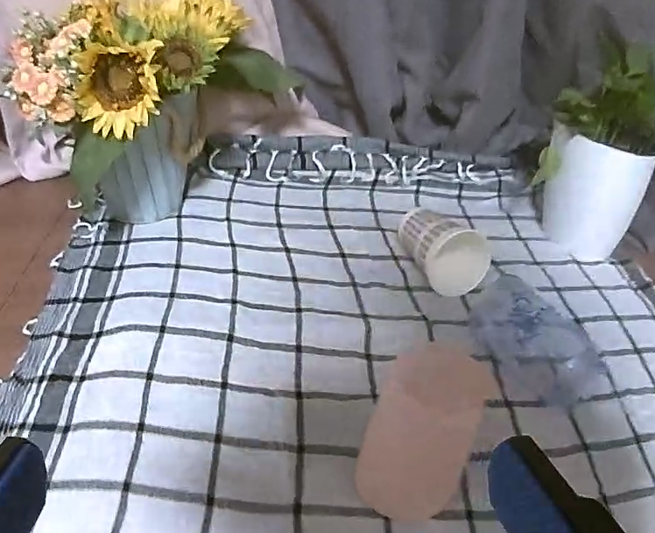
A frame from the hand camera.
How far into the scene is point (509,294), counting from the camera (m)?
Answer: 0.434
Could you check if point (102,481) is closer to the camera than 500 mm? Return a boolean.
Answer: True
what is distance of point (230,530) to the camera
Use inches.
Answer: 12.0
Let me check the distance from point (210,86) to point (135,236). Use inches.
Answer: 8.7
